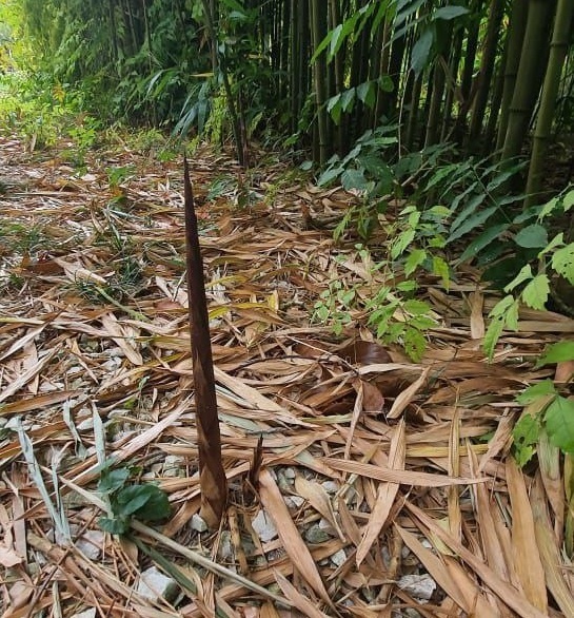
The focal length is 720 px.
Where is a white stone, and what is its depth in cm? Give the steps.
Position in the image: (156, 585)
Endpoints: (138, 579), (176, 592)
Apparent span = sqrt((176 - 138)^2 + (592 - 579)^2) = 40 px
Actual span ≈ 5.1 cm
Distance from the camera = focal length * actual span / apparent span = 720 * 5.1 / 40 = 91.8 cm
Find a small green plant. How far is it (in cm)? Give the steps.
Position in the image: (379, 304)
Endpoints: (329, 284), (435, 325)
Apparent span = sqrt((435 - 329)^2 + (325 - 284)^2) = 114 px
Actual span ≈ 21.8 cm
Distance from the camera = focal length * actual span / apparent span = 720 * 21.8 / 114 = 137.7 cm
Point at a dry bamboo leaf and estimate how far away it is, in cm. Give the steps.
Position in the image: (395, 474)
Endpoints: (323, 461), (481, 482)
Apparent span = sqrt((481 - 323)^2 + (482 - 461)^2) = 159 px
Actual span ≈ 23.1 cm
Distance from the camera = focal length * actual span / apparent span = 720 * 23.1 / 159 = 104.6 cm
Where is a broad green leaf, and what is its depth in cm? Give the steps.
Position in the image: (526, 438)
Endpoints: (520, 465), (530, 414)
Apparent span = sqrt((530 - 520)^2 + (465 - 414)^2) = 52 px
Actual span ≈ 7.3 cm
Distance from the camera = focal length * actual span / apparent span = 720 * 7.3 / 52 = 101.1 cm
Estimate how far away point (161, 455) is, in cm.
109.7
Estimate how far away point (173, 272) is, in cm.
166.2
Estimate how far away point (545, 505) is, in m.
0.991
